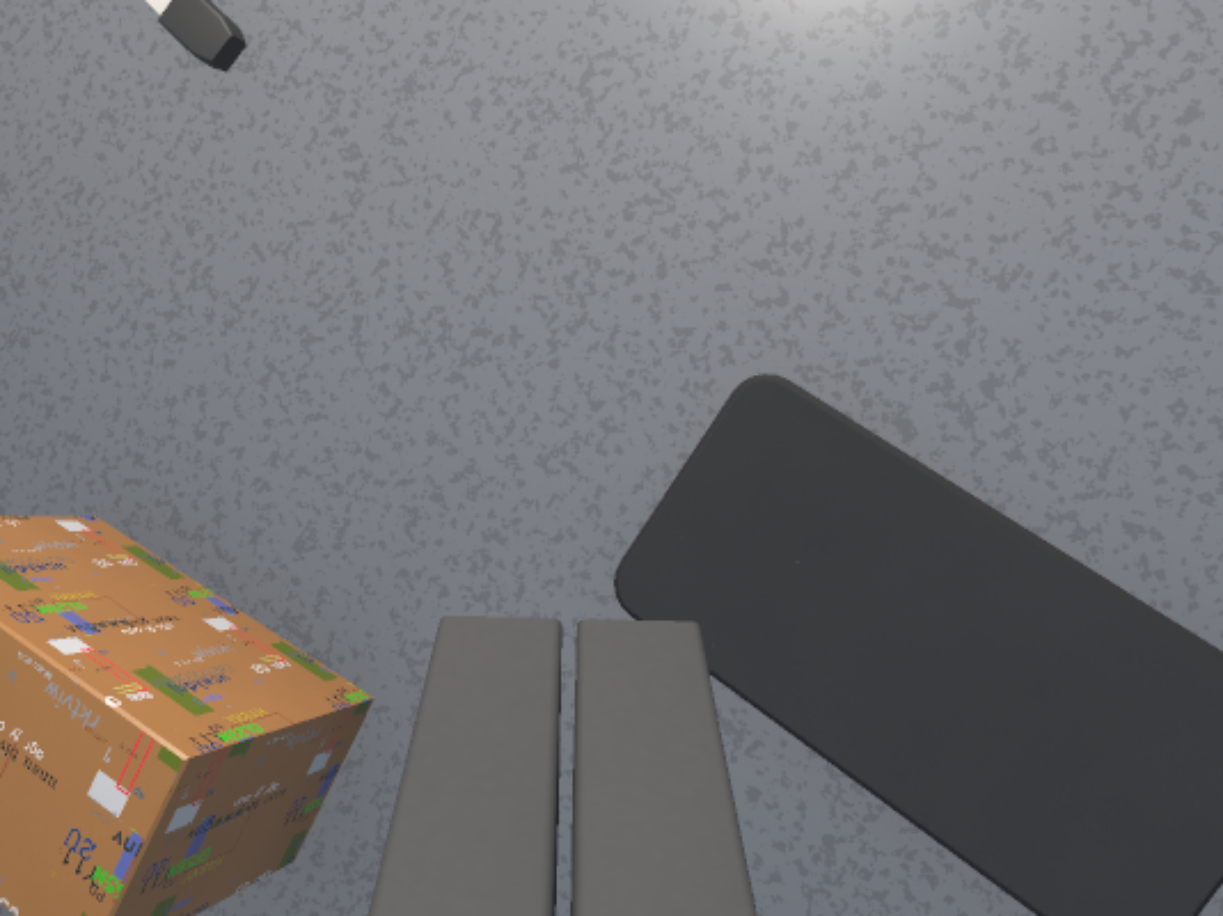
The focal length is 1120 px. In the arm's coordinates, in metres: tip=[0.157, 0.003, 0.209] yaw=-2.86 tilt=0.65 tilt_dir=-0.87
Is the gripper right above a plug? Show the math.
Plug: pixel (193, 19)
Going straight down, the gripper lands at: (821, 576)
Gap right in the image ≈ -0.189 m
Gap up in the image ≈ 0.164 m
Image right, in the arm's axes = (cos(yaw), sin(yaw)) = (cos(-2.86), sin(-2.86)) = (-0.961, -0.278)
Image up, in the arm's axes = (-sin(yaw), cos(yaw)) = (0.278, -0.961)
Move = gap right · image right + gap up · image up = -0.189 · (-0.961, -0.278) + 0.164 · (0.278, -0.961) = (0.227, -0.105) m
New position = tip + move = (0.157, 0.003) + (0.227, -0.105) = (0.384, -0.102) m
Length of the move = √(0.227² + (-0.105)²) = 0.250 m
Lined up (within 0.02 m)? 0.250 ≥ 0.02, so no
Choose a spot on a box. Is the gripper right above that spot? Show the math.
Box: pixel (74, 720)
Going straight down, the gripper lands at: (821, 576)
Gap right in the image ≈ -0.156 m
Gap up in the image ≈ -0.034 m
Image right, in the arm's axes = (cos(yaw), sin(yaw)) = (cos(-2.86), sin(-2.86)) = (-0.961, -0.278)
Image up, in the arm's axes = (-sin(yaw), cos(yaw)) = (0.278, -0.961)
Move = gap right · image right + gap up · image up = -0.156 · (-0.961, -0.278) + (-0.034) · (0.278, -0.961) = (0.140, 0.076) m
New position = tip + move = (0.157, 0.003) + (0.140, 0.076) = (0.297, 0.079) m
Length of the move = √(0.140² + 0.076²) = 0.159 m
Lined up (within 0.02 m)? 0.159 ≥ 0.02, so no
